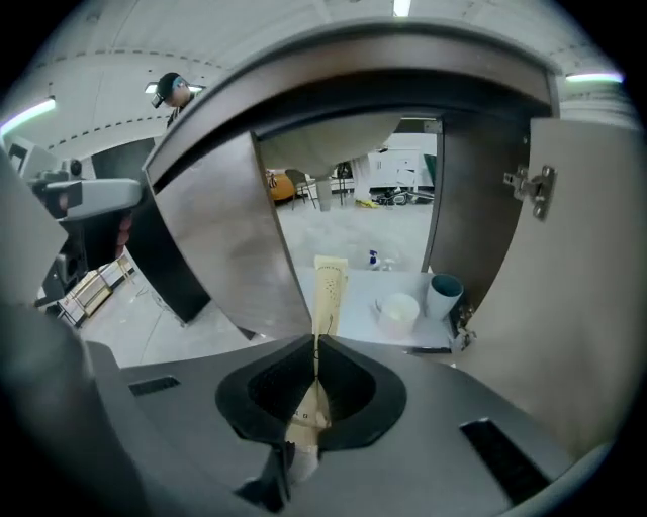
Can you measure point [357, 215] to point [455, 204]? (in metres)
1.444 m

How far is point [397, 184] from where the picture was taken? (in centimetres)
222.7 cm

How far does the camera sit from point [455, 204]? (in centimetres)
32.8 cm

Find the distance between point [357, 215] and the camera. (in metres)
1.727 m

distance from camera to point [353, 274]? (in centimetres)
54.7 cm

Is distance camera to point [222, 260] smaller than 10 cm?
no

